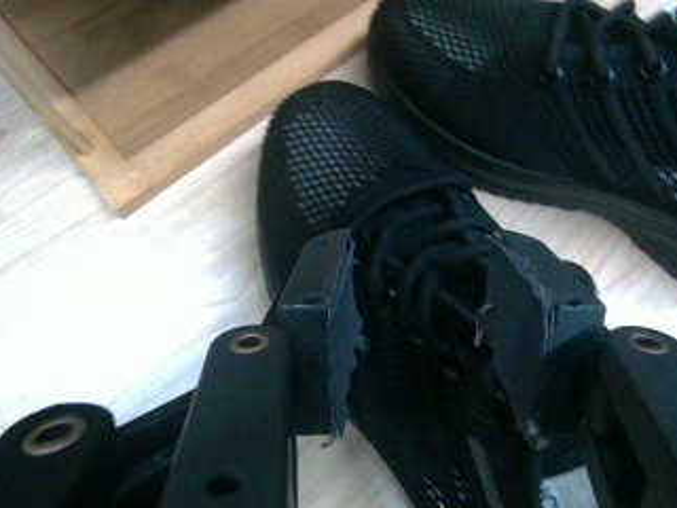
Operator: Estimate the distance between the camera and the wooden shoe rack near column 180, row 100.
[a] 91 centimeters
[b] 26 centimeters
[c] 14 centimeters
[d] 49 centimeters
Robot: [b]
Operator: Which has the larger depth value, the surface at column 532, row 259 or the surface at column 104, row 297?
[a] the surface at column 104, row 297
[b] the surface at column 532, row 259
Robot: [a]
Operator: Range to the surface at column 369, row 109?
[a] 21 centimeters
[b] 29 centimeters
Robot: [a]
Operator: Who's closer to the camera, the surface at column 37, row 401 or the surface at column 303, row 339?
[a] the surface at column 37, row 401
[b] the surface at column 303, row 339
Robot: [b]
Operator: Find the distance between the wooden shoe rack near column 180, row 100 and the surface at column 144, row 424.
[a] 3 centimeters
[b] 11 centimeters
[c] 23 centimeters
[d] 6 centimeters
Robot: [c]
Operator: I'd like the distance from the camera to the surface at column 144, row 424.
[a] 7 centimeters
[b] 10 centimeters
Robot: [a]
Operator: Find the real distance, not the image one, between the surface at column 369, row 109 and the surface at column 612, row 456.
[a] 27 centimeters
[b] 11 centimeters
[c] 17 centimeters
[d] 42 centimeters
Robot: [c]
